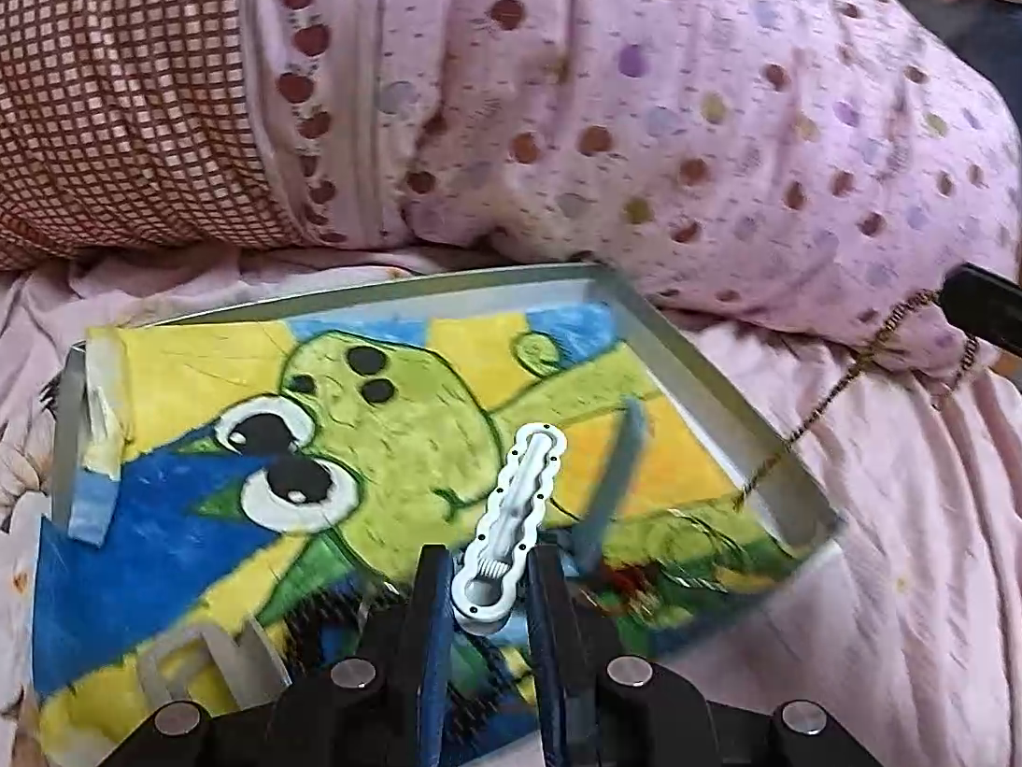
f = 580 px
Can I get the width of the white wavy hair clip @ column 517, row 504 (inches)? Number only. 0.5
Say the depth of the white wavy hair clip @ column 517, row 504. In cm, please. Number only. 13.3
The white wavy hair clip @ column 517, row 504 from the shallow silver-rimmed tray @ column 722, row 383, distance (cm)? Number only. 24.0
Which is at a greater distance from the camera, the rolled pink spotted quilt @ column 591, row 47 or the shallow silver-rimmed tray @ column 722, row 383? shallow silver-rimmed tray
